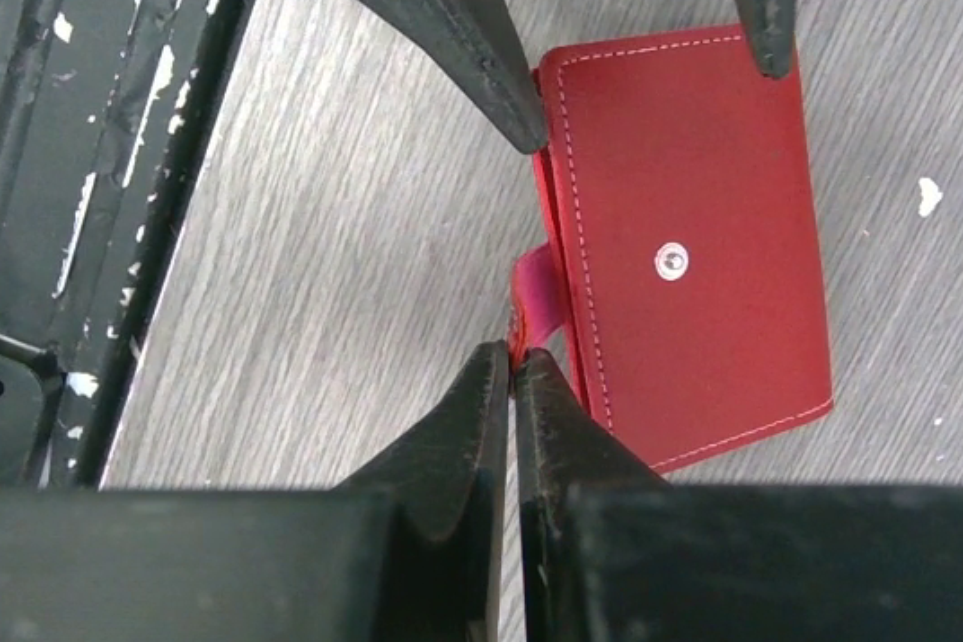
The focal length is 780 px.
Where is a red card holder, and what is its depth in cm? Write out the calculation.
Location: (674, 162)
Opposite edges: (653, 36), (701, 458)
Apparent span = sqrt((701 - 653)^2 + (458 - 36)^2) = 425 px
Physical span ≈ 10.1 cm
Distance = focal length * physical span / apparent span = 780 * 10.1 / 425 = 18.5 cm
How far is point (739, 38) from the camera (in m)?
0.184
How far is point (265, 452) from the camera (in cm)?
23.4
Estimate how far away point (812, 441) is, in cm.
23.1
